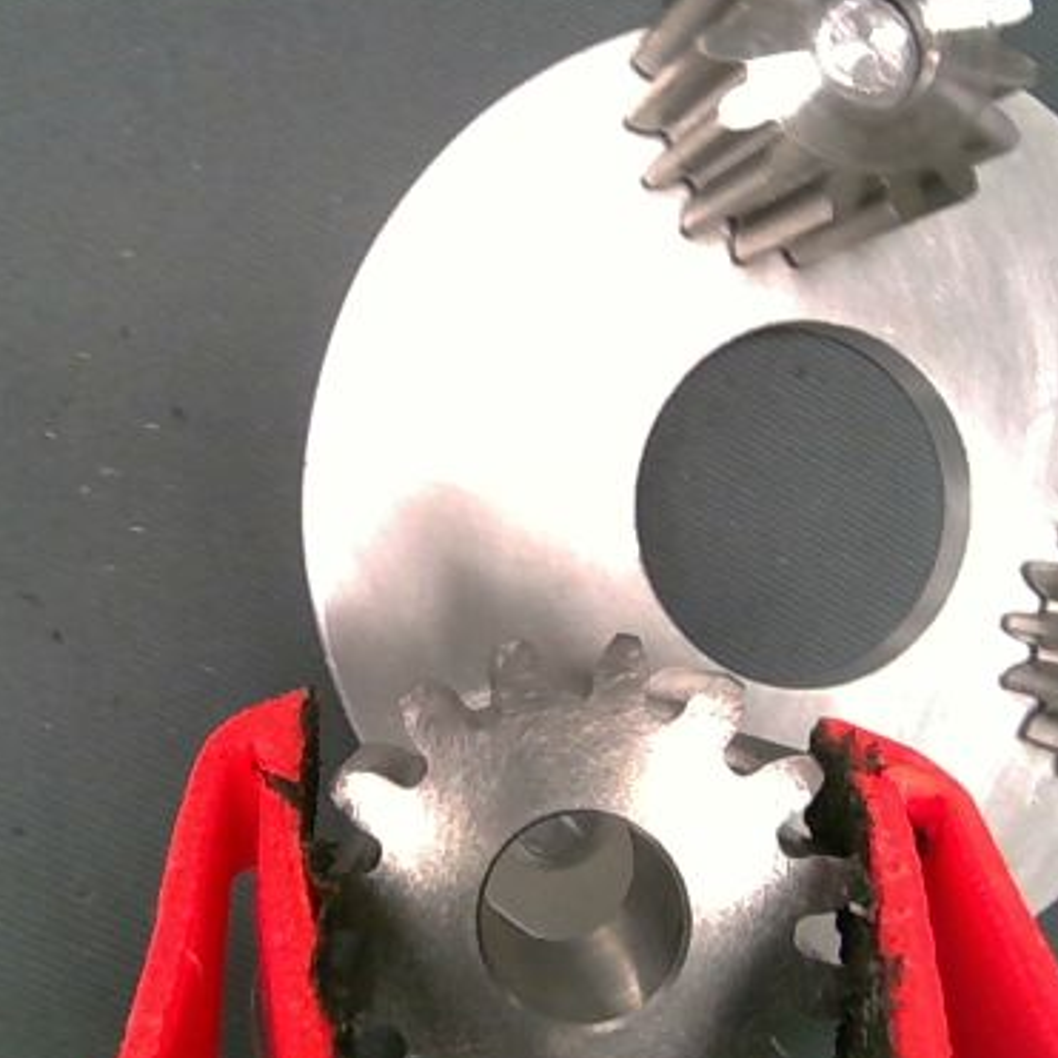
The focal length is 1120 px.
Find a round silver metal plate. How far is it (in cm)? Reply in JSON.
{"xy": [531, 306], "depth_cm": 15.1}
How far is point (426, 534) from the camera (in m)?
0.15
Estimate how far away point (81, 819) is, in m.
0.15
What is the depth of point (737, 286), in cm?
15.6
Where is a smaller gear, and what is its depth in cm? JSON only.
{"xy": [608, 945], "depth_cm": 8.2}
